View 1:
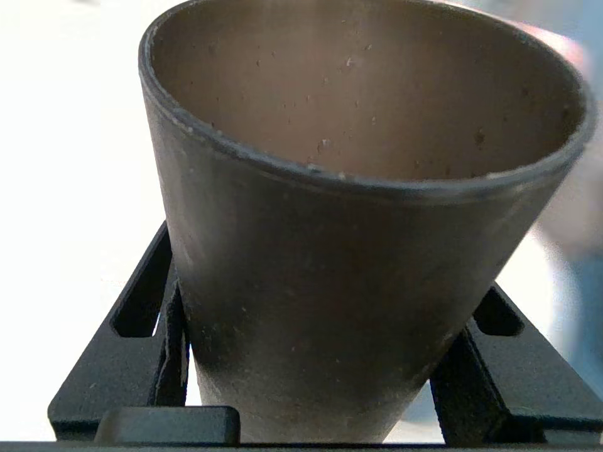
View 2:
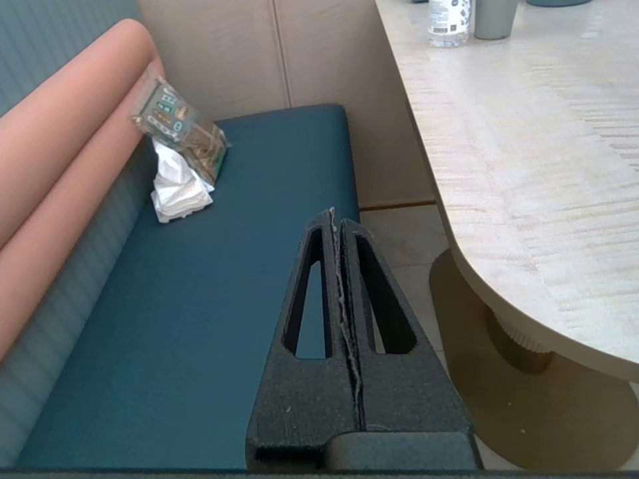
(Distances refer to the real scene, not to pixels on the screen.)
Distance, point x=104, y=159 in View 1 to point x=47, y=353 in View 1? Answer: Roughly 24.5 cm
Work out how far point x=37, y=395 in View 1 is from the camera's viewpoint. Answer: Roughly 24.2 cm
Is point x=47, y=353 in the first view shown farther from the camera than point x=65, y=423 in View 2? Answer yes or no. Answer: No
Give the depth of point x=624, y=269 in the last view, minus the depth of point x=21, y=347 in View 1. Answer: 8.6 cm
